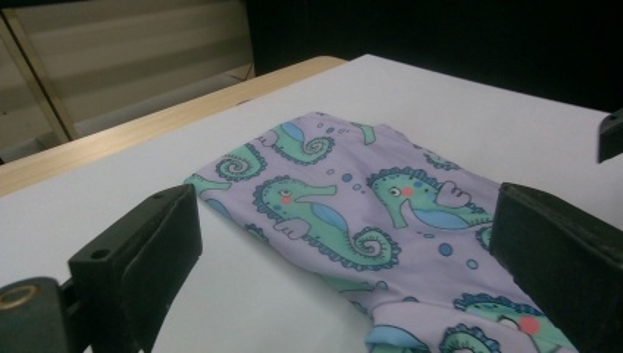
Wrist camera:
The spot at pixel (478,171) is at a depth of 28.9cm.
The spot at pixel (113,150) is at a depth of 35.3cm.
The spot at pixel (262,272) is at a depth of 20.3cm.
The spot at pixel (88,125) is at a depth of 129.1cm.
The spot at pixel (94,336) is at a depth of 6.1cm.
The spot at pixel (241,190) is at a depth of 24.9cm.
